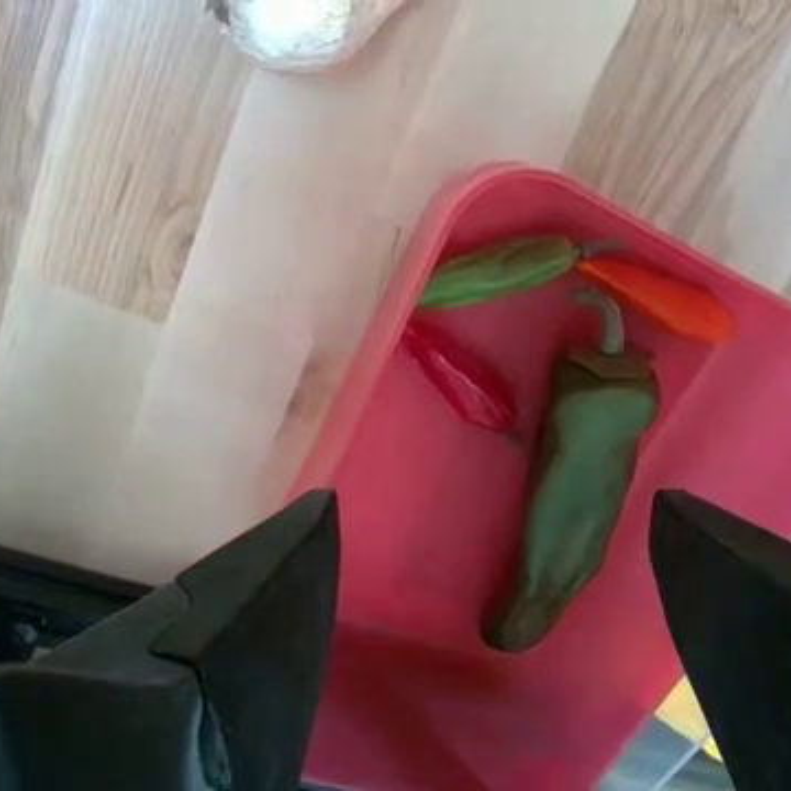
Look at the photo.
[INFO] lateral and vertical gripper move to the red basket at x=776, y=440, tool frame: 90 mm to the right and 26 mm down.
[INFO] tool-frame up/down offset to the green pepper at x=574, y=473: 38 mm down.
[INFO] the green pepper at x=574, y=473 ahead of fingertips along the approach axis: 99 mm.
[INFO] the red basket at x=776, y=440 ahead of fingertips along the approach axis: 95 mm.
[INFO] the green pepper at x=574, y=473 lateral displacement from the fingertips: 33 mm to the right.
